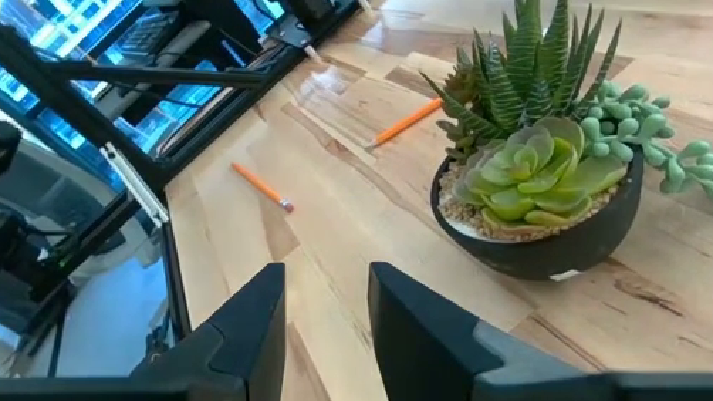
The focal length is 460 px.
Query: To center the gripper on the plant located at [527, 179], go left or right?
Result: Right.
Query: How far does the arm still need to advance before the fingertips are even with the plant located at [527, 179], in mm?
Result: Approximately 108 mm.
